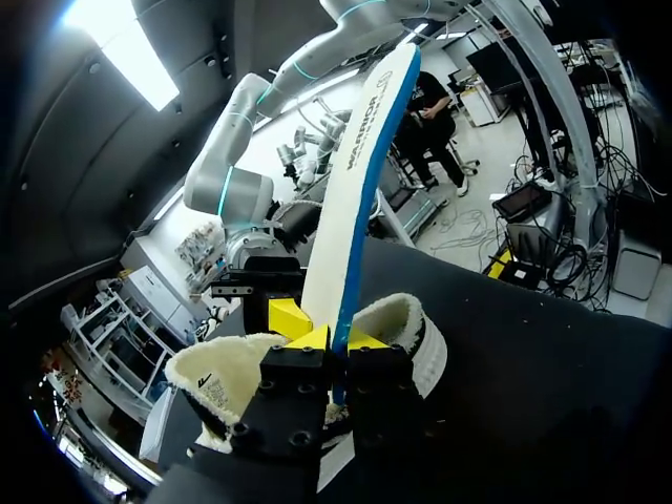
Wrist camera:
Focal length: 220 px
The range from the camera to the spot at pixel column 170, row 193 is 359.4 centimetres.
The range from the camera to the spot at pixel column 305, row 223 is 125.5 centimetres.
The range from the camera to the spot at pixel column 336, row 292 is 11.1 centimetres.
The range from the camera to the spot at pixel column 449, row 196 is 188.3 centimetres.
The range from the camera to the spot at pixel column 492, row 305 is 14.3 centimetres.
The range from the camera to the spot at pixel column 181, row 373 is 8.7 centimetres.
